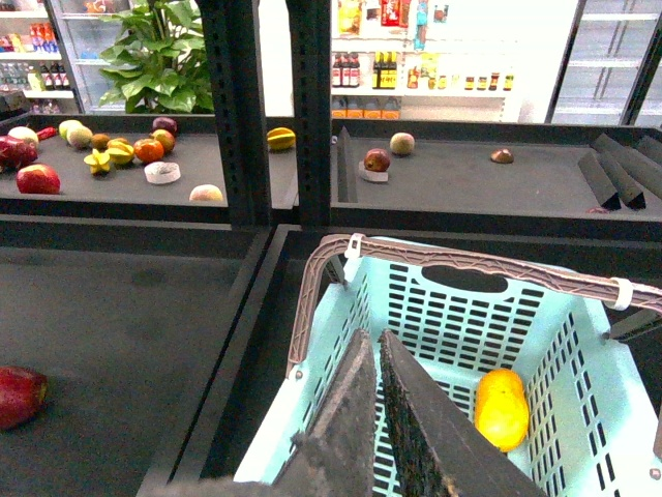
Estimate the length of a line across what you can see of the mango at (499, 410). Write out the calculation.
Actual span ≈ 6.3 cm
Endpoints: (474, 410), (529, 410)
Span in pixels = 529 − 474 = 55 px
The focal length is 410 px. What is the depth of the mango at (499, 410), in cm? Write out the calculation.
Distance from the camera = focal length × actual span / span in pixels = 410 × 6.3 / 55 = 47.0 cm
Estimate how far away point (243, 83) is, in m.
0.723
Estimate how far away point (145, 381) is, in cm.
58.7
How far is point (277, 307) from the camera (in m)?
0.723
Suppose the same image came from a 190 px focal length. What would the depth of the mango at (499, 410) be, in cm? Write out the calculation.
Distance from the camera = focal length × actual span / span in pixels = 190 × 6.3 / 55 = 21.8 cm
